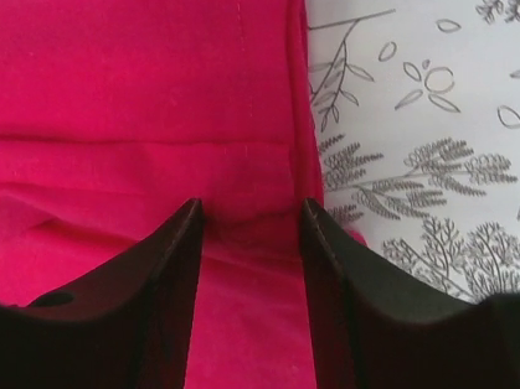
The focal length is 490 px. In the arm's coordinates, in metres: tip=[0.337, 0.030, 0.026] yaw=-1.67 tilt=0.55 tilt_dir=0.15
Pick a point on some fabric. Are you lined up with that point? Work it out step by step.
Fabric: pixel (37, 123)
Where the gripper would land: (250, 208)
Error right in the picture ≈ -0.069 m
Error up in the picture ≈ 0.023 m
Picture right, in the arm's axes = (cos(yaw), sin(yaw)) = (cos(-1.67), sin(-1.67)) = (-0.099, -0.995)
Picture up, in the arm's axes = (-sin(yaw), cos(yaw)) = (0.995, -0.099)
Move = error right × picture right + error up × picture up = -0.069 × (-0.099, -0.995) + 0.023 × (0.995, -0.099) = (0.030, 0.066) m
New position = tip + move = (0.337, 0.030) + (0.030, 0.066) = (0.367, 0.096) m
Distance to move = √(0.030² + 0.066²) = 0.072 m
Lined up (within 0.02 m)? 0.072 ≥ 0.02, so no
